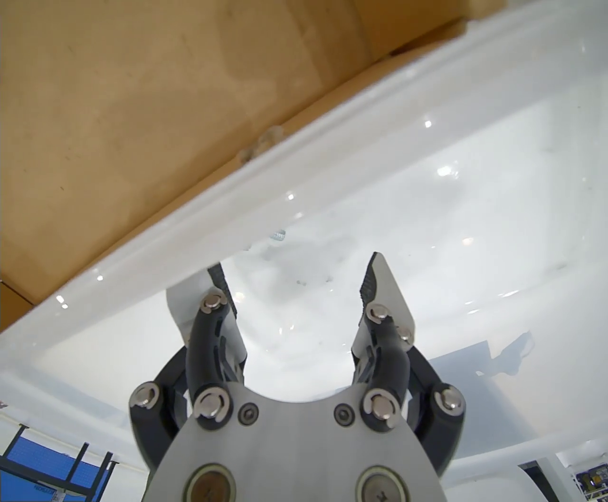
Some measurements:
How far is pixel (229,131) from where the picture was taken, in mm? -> Roughly 108 mm.
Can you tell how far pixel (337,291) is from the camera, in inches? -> Around 6.8 in.
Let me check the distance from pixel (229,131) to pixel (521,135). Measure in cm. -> My estimate is 15.2 cm.
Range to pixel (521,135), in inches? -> Close to 4.4 in.
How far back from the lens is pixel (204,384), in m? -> 0.065 m.
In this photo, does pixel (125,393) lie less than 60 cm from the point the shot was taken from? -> yes
